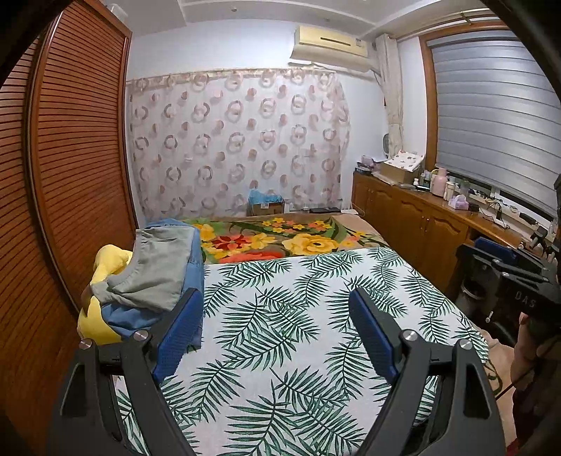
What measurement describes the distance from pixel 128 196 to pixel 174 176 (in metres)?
0.989

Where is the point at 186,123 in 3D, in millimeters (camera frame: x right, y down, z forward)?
(-837, -1074, 1756)

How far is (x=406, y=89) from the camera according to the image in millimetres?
1585

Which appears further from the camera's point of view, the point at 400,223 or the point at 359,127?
the point at 359,127

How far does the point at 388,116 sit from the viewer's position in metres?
1.878

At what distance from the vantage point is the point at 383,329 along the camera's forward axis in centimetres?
7.6

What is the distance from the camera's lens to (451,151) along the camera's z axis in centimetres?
135.7

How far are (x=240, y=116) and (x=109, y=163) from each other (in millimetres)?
1397

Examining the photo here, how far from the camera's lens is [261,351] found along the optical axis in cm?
30.7

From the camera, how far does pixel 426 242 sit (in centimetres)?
138.7

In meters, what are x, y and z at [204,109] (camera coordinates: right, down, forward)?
(-0.660, -1.202, 1.738)

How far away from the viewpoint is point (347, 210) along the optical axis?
2.325 meters

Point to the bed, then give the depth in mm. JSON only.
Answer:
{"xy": [281, 316], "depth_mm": 382}

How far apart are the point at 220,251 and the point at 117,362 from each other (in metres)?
1.080

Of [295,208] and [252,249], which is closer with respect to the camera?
[252,249]

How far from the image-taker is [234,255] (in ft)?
3.539

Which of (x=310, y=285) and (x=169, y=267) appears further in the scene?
(x=310, y=285)

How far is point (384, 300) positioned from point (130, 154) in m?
2.356
